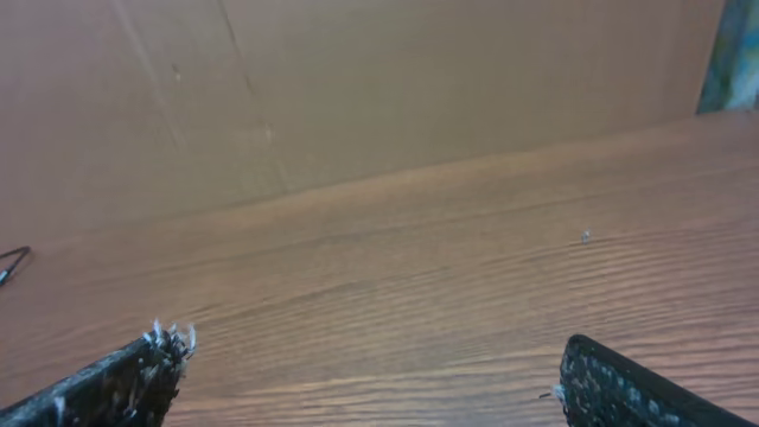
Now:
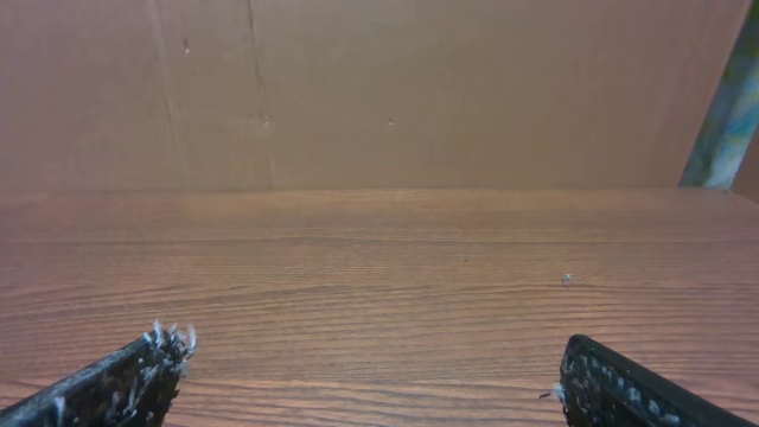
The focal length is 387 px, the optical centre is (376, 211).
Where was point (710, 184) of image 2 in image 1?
[732, 105]
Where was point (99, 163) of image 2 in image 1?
[120, 198]
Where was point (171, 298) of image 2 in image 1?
[209, 318]
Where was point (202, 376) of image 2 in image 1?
[249, 388]
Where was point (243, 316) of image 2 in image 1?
[277, 324]
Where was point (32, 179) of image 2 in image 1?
[66, 224]
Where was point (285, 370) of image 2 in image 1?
[323, 371]
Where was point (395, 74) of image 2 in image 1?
[382, 58]
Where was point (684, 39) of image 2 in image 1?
out of view
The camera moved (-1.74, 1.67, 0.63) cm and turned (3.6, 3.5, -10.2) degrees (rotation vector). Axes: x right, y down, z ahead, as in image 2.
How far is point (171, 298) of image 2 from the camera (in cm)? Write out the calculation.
Same point in image 1: (209, 318)
Lens distortion: small
Corrected for the turn = (209, 318) rotated by (-3.6, -3.5, 10.2) degrees = (157, 313)
Shift in y = 313 - 298 = 15 px
Pixels from centre = 313 - 211 = 102 px
Depth = (focal length * move down - pixels from centre * move ahead) / shift = (387 * 1.67 - 102 * 0.63) / 15 = (646.29 - 64.26) / 15 = 582.03 / 15 = 38.8 cm
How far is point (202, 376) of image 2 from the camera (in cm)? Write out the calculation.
Same point in image 1: (249, 388)
Lens distortion: small
Corrected for the turn = (249, 388) rotated by (-3.6, -3.5, 10.2) degrees = (184, 394)
Shift in x = 184 - 202 = -18 px
Pixels from centre = 184 - 376 = -192 px
Depth = (focal length * move right - pixels from centre * move ahead) / shift = (387 * (-1.74) - (-192) * 0.63) / (-18) = (-673.38 - (-120.96)) / (-18) = -552.42 / (-18) = 30.7 cm
